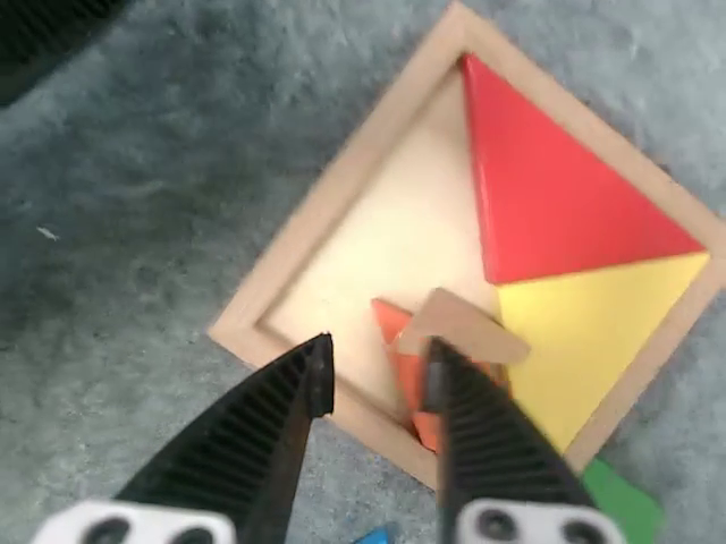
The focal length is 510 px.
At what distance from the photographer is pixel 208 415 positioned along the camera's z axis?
96 millimetres

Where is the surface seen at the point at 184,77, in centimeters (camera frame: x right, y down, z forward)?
(-4.9, -5.4, 14.8)

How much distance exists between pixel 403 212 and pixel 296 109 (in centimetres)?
4.4

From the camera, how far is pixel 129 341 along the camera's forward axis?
152 mm

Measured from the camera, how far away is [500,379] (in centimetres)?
15.9

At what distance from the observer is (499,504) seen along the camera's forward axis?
0.244 ft

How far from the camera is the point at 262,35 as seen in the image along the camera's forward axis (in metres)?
0.149

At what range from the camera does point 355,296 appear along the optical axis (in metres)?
0.156

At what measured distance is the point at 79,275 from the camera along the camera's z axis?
0.149m

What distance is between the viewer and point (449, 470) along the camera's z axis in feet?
0.279

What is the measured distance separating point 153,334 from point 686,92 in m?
0.179

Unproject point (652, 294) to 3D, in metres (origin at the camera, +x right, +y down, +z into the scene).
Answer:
(0.090, 0.009, 0.159)

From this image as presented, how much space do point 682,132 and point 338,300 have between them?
0.119 meters

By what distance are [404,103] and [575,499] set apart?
0.112 m

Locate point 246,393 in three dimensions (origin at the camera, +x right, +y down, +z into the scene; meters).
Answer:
(-0.022, 0.026, 0.103)

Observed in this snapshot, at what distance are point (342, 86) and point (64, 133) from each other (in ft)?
0.262

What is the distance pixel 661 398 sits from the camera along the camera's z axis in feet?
0.548

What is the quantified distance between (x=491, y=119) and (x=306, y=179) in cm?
5.7
